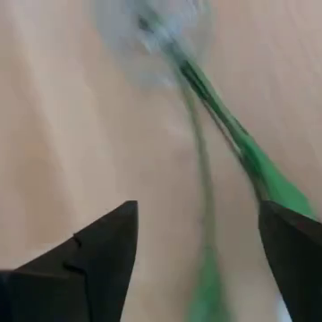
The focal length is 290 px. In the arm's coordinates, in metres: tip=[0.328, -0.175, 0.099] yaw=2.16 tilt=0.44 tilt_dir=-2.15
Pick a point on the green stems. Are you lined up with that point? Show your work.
Green stems: at (226, 126)
Going straight down, the gripper lands at: (209, 194)
Gap right in the picture: about 0.012 m
Gap up in the picture: about 0.049 m
Picture right, in the arm's axes = (cos(yaw), sin(yaw)) = (cos(2.16), sin(2.16)) = (-0.556, 0.831)
Picture up, in the arm's axes = (-sin(yaw), cos(yaw)) = (-0.831, -0.556)
Move = gap right * picture right + gap up * picture up = 0.012 * (-0.556, 0.831) + 0.049 * (-0.831, -0.556) = (-0.047, -0.017) m
Goal = tip + move = (0.328, -0.175) + (-0.047, -0.017) = (0.281, -0.192) m
Distance to move = sqrt((-0.047)^2 + (-0.017)^2) = 0.050 m
Lined up (within 0.02 m)? 0.050 >= 0.02, so no
